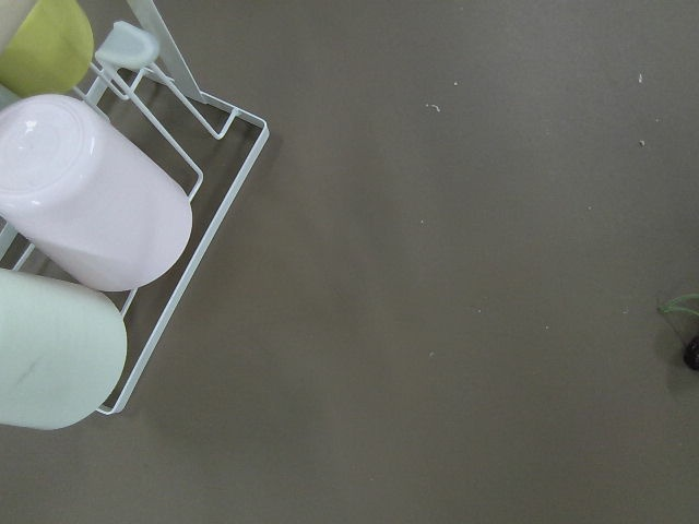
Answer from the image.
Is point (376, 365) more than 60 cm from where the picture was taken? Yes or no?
No.
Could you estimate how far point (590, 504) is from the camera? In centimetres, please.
33.3 cm.
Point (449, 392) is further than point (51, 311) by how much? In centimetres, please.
12.4 cm.
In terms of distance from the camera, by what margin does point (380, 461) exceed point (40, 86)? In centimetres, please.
5.3 cm.
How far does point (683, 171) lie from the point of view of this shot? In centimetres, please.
38.3 cm.
